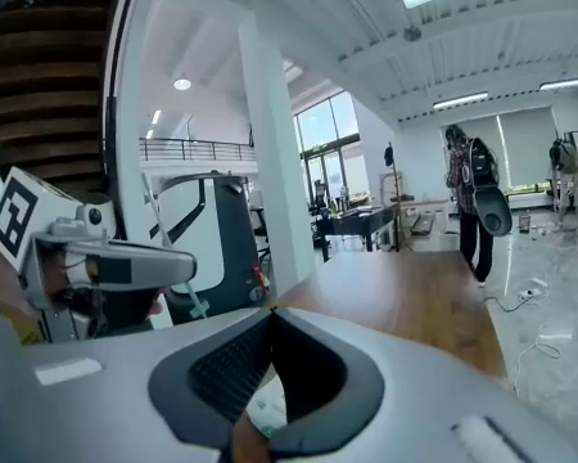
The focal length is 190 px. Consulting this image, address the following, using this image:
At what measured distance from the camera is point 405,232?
314.9cm

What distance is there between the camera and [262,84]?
108.8 cm

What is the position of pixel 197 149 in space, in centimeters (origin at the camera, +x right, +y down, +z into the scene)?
(-328.2, -290.2, 609.6)

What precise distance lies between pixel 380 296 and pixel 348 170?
21.482 ft

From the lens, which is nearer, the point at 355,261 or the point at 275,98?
the point at 355,261

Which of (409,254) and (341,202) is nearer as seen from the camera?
(409,254)

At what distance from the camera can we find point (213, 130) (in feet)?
20.812

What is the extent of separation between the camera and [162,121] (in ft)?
17.457

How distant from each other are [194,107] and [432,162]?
25.384 feet

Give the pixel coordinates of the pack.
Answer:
[269, 413]

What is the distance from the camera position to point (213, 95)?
5.995 meters

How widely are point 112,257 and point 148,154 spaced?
7090 millimetres

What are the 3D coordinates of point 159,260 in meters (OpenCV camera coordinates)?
(-0.094, 0.023, 0.124)

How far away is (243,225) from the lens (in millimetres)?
1461

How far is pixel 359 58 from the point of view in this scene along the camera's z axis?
191.8 centimetres

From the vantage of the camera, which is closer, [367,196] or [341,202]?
[341,202]

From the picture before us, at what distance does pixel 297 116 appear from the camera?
720.3 centimetres

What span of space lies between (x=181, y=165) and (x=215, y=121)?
2.224 m
